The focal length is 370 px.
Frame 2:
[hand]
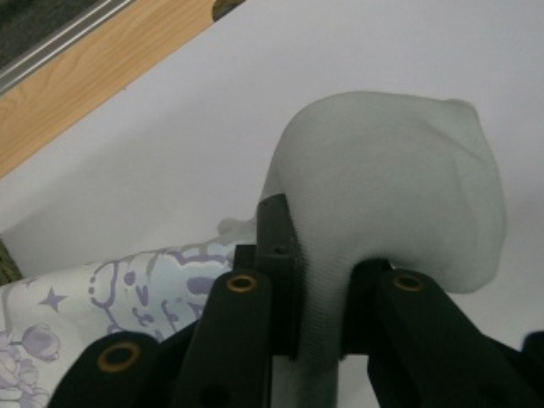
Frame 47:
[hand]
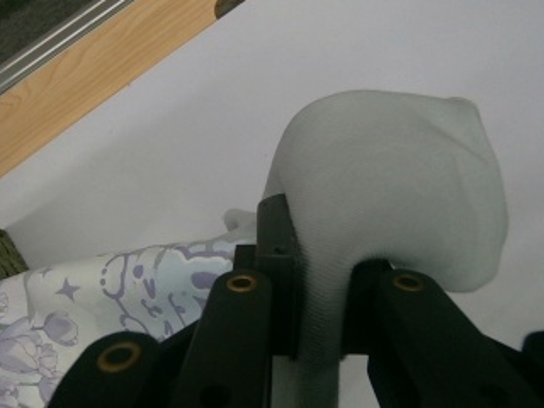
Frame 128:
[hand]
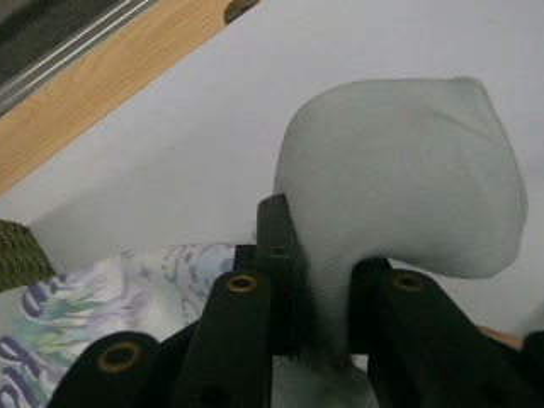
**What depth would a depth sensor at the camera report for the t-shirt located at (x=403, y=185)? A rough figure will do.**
around 89 mm

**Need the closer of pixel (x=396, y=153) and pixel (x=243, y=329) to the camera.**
pixel (x=243, y=329)

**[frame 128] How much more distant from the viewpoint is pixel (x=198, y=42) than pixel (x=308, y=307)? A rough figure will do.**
around 334 mm

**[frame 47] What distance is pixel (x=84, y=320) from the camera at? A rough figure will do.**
around 146 mm

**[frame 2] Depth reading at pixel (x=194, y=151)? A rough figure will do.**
around 349 mm

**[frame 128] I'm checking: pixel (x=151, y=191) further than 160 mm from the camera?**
yes

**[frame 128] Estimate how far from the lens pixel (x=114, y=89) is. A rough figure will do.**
around 415 mm

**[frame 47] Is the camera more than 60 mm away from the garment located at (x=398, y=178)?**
yes

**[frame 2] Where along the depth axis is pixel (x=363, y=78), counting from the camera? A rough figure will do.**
around 356 mm

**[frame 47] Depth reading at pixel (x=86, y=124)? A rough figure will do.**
around 362 mm

